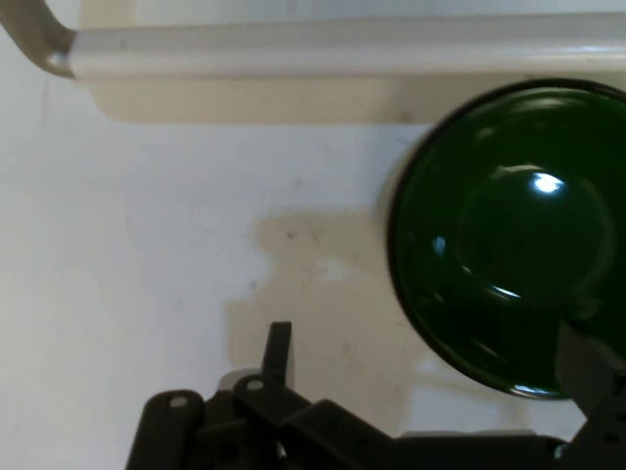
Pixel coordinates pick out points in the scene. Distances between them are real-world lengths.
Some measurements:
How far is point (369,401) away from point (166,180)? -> Roughly 7.5in.
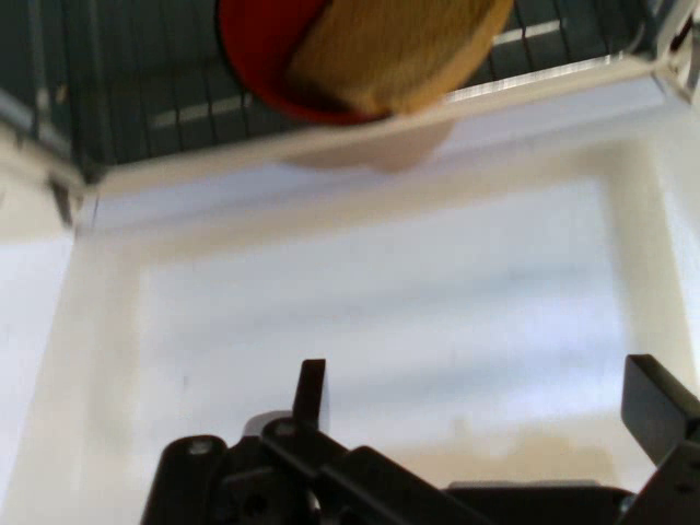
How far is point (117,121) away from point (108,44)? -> Roughly 2.7in.
